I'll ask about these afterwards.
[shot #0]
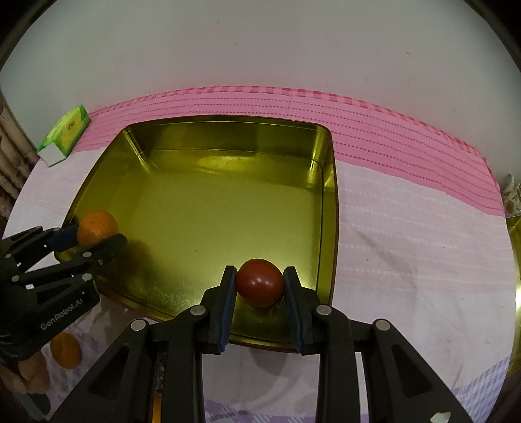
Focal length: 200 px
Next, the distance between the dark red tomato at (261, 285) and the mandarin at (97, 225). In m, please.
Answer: About 0.139 m.
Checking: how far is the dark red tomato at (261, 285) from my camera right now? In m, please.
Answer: About 0.102 m.
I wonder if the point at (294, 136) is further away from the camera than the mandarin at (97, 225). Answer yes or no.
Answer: Yes.
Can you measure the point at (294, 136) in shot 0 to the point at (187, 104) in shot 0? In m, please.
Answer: About 0.214 m.
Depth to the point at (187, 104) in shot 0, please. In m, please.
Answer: About 0.277 m.
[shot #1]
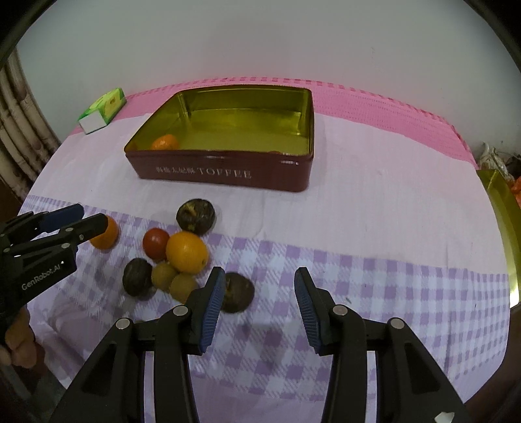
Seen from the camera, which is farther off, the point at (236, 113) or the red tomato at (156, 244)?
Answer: The point at (236, 113).
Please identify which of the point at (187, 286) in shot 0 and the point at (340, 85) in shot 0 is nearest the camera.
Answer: The point at (187, 286) in shot 0.
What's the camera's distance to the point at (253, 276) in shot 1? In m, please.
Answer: About 0.172 m.
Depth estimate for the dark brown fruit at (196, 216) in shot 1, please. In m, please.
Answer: About 0.182 m.
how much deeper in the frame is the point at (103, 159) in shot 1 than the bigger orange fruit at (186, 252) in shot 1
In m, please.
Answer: About 0.130 m.
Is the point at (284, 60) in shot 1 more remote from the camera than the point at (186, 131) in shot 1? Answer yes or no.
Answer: Yes.
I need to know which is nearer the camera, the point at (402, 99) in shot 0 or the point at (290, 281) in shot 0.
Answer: The point at (290, 281) in shot 0.
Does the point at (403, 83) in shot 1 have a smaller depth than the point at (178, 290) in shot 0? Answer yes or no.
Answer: No.
